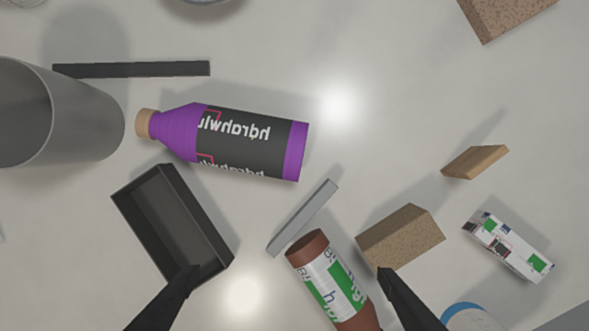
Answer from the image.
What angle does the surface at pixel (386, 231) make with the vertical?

1 deg.

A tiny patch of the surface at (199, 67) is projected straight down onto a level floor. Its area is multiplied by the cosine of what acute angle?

0 deg.

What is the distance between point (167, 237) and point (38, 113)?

183 mm.

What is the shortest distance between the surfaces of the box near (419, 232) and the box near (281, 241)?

51 mm.

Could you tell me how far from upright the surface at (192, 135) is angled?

84 deg.

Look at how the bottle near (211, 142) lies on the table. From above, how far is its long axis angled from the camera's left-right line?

11 deg.

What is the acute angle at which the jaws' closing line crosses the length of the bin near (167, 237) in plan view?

55 deg.

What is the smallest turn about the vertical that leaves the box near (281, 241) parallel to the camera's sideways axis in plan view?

48 deg.

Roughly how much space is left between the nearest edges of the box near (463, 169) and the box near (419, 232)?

44 mm.

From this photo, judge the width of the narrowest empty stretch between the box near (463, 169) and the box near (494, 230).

49 mm.

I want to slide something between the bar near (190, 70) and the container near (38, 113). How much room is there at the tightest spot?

9 mm.

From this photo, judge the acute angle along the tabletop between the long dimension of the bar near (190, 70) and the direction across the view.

1 deg.

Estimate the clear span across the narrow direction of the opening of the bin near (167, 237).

55 mm.

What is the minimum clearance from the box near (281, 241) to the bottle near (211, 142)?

21 mm.

